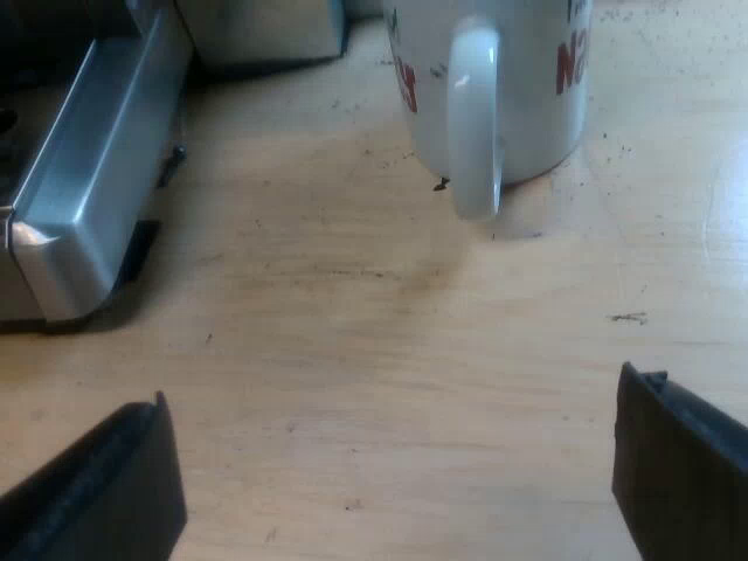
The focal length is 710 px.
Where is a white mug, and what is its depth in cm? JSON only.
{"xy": [492, 76], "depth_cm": 24.0}
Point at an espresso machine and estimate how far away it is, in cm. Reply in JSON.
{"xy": [95, 69], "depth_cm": 32.7}
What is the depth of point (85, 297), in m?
0.29
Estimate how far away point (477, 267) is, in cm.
29.2
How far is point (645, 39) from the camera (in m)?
0.36
